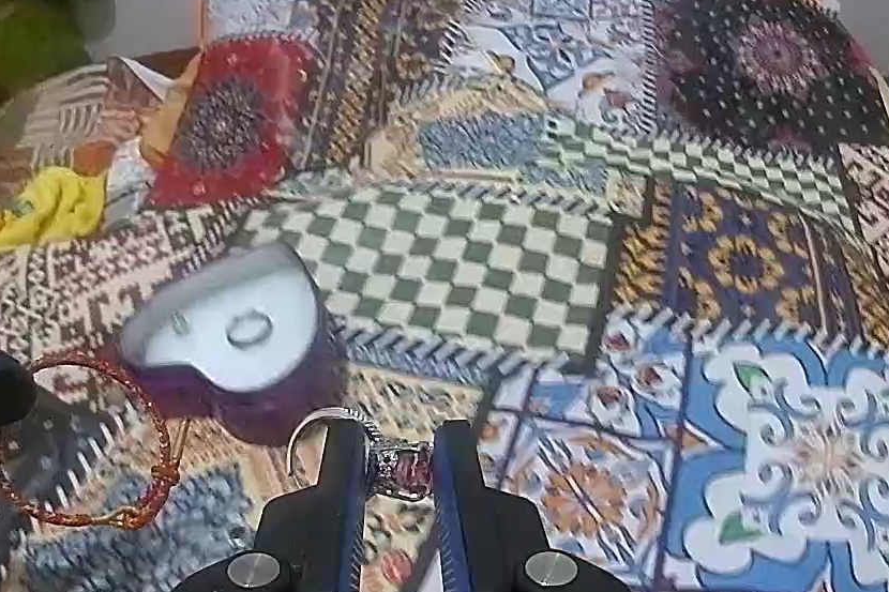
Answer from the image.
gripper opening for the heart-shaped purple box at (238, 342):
9.1cm
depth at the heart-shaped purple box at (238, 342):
29.4cm
